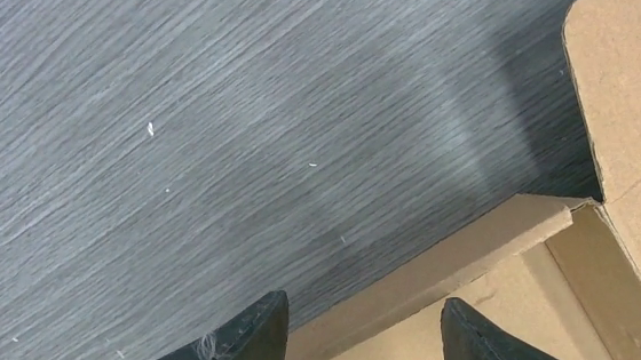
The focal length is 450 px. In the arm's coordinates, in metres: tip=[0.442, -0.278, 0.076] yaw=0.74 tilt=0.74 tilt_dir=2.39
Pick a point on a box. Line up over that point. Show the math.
Box: pixel (616, 286)
Where the gripper would land: (369, 266)
Error right in the image ≈ 0.090 m
Error up in the image ≈ 0.003 m
Image right, in the arm's axes = (cos(yaw), sin(yaw)) = (cos(0.74), sin(0.74)) = (0.738, 0.674)
Image up, in the arm's axes = (-sin(yaw), cos(yaw)) = (-0.674, 0.738)
Move = error right · image right + error up · image up = 0.090 · (0.738, 0.674) + 0.003 · (-0.674, 0.738) = (0.064, 0.063) m
Goal = tip + move = (0.442, -0.278) + (0.064, 0.063) = (0.506, -0.215) m
Distance to move = √(0.064² + 0.063²) = 0.090 m
Already lined up (within 0.02 m)? 0.090 ≥ 0.02, so no
